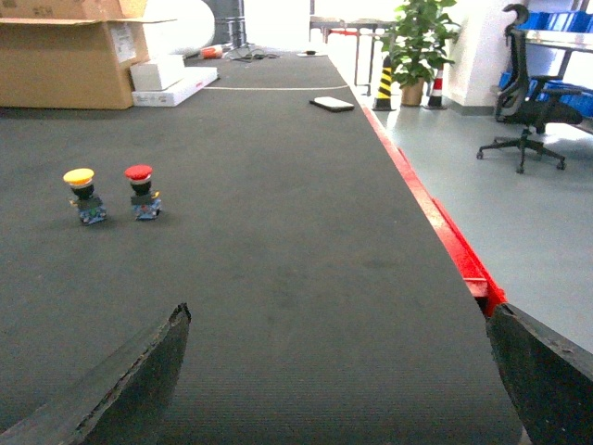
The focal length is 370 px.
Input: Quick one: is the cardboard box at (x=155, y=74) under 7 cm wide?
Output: no
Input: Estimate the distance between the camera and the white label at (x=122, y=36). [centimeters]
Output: 115.3 cm
